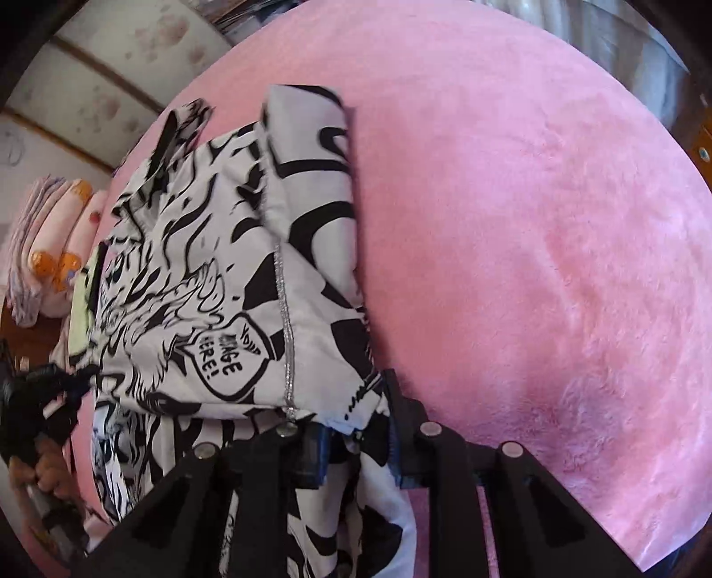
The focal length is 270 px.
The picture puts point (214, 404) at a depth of 130 millimetres.
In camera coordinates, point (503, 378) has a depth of 110 millimetres.
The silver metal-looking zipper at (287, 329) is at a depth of 111 millimetres.
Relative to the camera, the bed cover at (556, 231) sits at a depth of 115 millimetres.
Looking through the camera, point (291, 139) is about 156 millimetres away.
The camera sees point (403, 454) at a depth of 69 millimetres.
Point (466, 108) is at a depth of 150 millimetres.
